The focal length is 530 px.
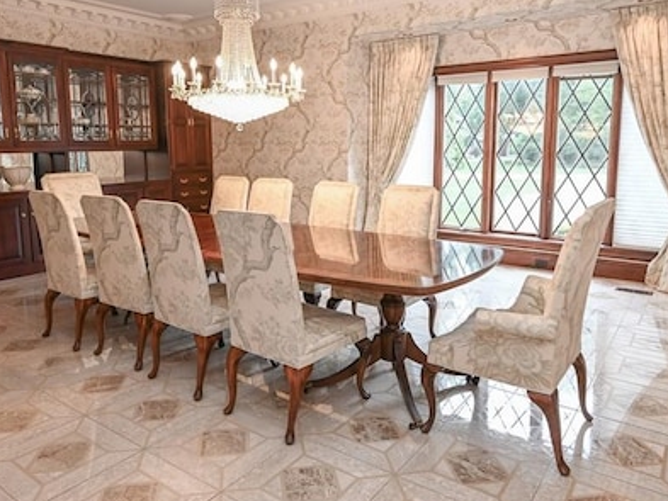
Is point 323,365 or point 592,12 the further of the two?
point 592,12

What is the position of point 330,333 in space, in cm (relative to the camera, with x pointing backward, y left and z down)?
(-223, 2, 34)

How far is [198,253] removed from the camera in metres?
2.33

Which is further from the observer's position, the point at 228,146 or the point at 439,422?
the point at 228,146

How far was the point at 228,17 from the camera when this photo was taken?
275 cm

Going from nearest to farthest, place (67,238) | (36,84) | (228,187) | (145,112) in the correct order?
(67,238) → (228,187) → (36,84) → (145,112)

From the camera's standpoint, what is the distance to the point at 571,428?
2.25 meters

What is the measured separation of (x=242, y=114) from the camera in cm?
283

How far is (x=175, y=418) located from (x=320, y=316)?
77 centimetres

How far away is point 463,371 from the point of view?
2.06 meters

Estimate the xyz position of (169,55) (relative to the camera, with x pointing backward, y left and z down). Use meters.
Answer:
(-5.94, 1.94, -2.29)

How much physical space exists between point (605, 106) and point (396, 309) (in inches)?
124

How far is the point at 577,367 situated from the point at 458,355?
0.56 m

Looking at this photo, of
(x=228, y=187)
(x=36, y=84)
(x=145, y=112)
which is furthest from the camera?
(x=145, y=112)

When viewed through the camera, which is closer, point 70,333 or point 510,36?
point 70,333

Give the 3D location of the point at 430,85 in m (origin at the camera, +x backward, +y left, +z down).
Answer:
(-5.06, -0.94, -1.62)

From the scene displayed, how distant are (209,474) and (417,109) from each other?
3835 mm

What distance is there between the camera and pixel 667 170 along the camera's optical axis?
3.94 meters

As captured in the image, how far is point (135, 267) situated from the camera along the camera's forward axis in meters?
2.65

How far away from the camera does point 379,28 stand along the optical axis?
4.63m

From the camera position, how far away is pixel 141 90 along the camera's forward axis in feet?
18.0

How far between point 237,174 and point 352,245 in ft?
11.6

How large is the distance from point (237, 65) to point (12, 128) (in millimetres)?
2813
